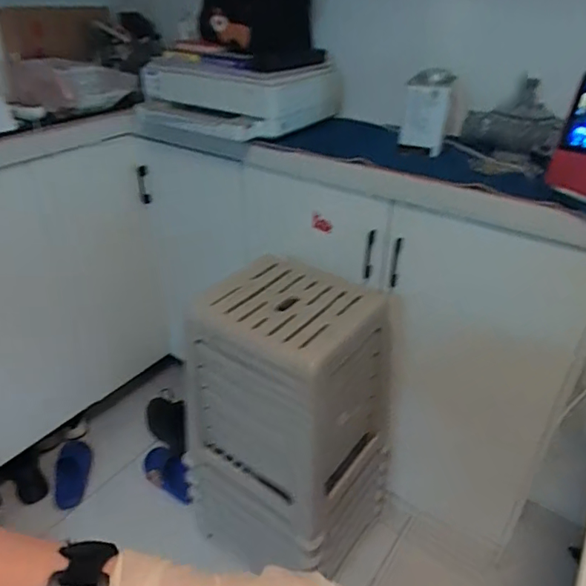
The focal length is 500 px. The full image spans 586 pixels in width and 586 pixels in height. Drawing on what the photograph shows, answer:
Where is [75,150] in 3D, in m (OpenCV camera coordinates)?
(-0.595, -0.390, 1.358)

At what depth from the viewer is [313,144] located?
1.094 metres

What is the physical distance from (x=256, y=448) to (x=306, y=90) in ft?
2.679

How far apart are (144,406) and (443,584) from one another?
1133 mm

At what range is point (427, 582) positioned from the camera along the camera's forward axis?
1383mm

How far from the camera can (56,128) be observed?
1328mm

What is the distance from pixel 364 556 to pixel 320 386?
0.815 metres

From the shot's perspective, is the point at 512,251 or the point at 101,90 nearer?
the point at 512,251

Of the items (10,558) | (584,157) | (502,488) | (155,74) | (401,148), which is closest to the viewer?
(10,558)

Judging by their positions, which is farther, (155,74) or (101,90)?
(101,90)

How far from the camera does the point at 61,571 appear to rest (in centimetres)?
30.3

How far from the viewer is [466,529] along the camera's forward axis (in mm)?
1364

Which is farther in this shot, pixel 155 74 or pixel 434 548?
pixel 434 548

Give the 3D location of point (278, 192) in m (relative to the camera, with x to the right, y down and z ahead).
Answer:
(-0.041, -0.282, 1.392)

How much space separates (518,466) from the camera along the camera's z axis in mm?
1279

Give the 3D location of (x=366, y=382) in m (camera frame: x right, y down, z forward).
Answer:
(0.156, 0.191, 1.062)

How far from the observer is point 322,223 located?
1.122 metres

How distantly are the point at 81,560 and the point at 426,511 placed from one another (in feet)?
4.263

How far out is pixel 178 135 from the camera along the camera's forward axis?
1.281 metres

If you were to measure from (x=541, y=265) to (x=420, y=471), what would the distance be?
73.0 centimetres

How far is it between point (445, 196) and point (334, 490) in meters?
0.680

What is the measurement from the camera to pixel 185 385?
178.8 centimetres

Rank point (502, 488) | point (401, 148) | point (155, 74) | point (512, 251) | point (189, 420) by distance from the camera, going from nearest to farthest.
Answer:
point (512, 251), point (401, 148), point (155, 74), point (502, 488), point (189, 420)
